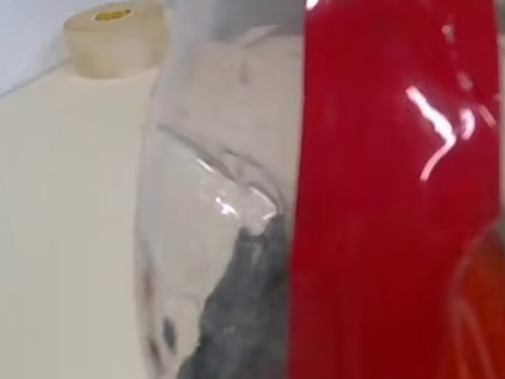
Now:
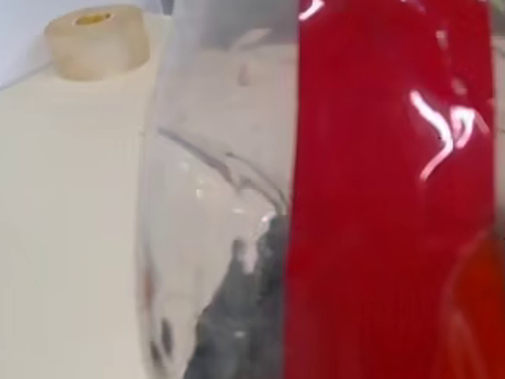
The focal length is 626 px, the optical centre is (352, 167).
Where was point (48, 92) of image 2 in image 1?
[66, 90]
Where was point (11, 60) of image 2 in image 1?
[29, 58]
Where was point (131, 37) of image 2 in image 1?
[151, 33]
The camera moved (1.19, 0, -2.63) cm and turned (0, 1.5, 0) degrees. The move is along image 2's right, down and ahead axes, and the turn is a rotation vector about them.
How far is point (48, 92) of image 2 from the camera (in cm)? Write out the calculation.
Same point in image 1: (66, 90)
Lens distortion: small
Without the rotation = (66, 90) rotated by (0, -1.5, 0) degrees = (46, 89)
Shift in y = 89 - 92 = -3 px, too small to triangulate
Depth: about 68.0 cm
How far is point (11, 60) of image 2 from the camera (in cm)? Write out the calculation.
Same point in image 1: (29, 58)
Lens distortion: small
Without the rotation = (29, 58) rotated by (0, -1.5, 0) degrees = (8, 56)
Shift in y = 56 - 60 = -4 px, too small to triangulate
Depth: about 67.0 cm
